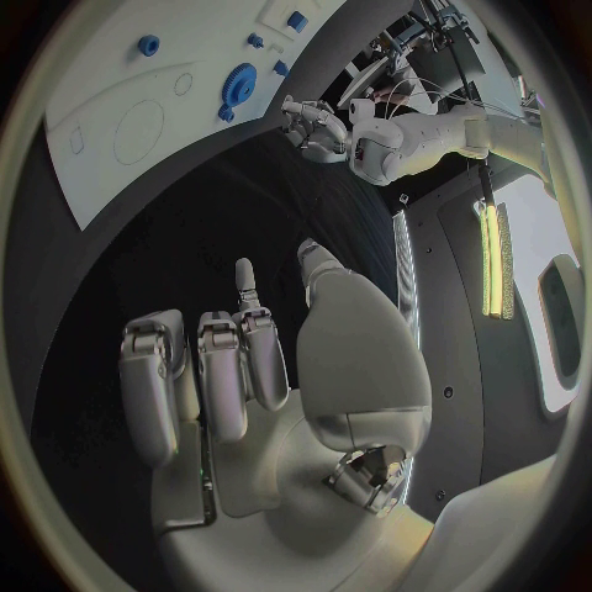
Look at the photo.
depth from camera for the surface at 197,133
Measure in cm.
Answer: 18.9 centimeters.
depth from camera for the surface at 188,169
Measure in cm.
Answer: 24.1 centimeters.
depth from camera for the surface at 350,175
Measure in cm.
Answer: 175.3 centimeters.
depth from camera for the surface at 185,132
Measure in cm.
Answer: 16.4 centimeters.
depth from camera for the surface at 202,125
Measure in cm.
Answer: 18.2 centimeters.
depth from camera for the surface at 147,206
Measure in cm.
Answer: 19.6 centimeters.
